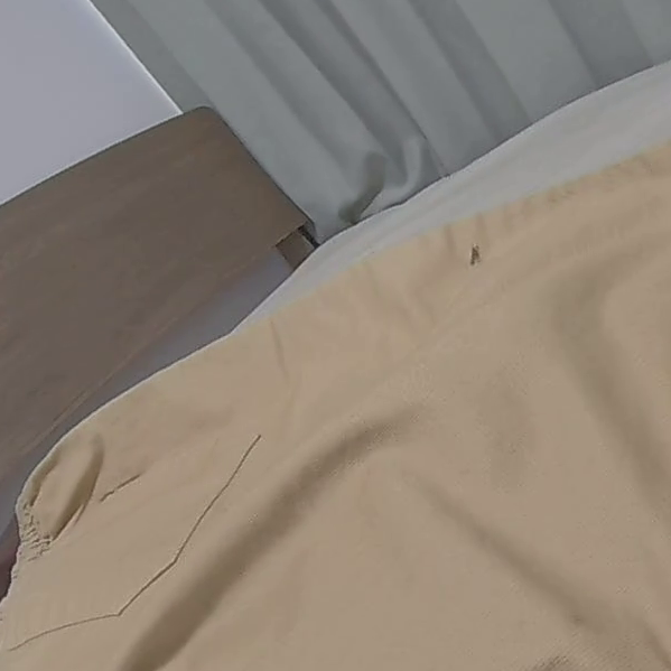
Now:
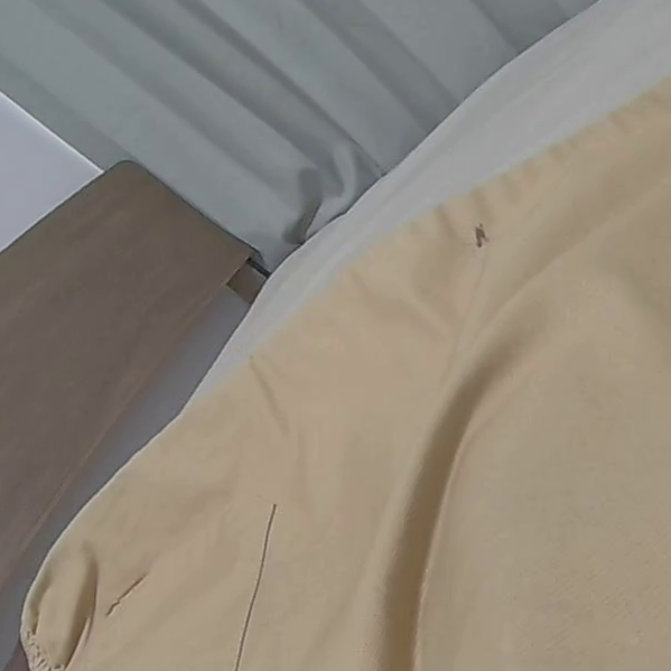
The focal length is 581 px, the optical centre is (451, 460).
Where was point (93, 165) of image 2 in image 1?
[175, 105]
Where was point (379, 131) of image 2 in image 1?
[451, 132]
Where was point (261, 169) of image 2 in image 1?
[332, 145]
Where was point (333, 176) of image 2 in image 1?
[398, 165]
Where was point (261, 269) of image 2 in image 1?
[311, 239]
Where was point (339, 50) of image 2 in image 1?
[430, 49]
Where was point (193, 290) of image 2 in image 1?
[242, 245]
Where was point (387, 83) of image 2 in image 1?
[468, 90]
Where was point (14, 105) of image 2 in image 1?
[111, 31]
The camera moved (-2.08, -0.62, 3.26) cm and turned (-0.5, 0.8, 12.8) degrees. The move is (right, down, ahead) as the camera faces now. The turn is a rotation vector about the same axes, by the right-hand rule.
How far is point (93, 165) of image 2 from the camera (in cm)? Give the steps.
In image 1: (175, 105)
Lens distortion: too large to triangulate
Depth ≈ 115.1 cm
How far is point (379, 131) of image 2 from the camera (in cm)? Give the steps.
In image 1: (451, 132)
Lens distortion: too large to triangulate
Depth ≈ 106.7 cm
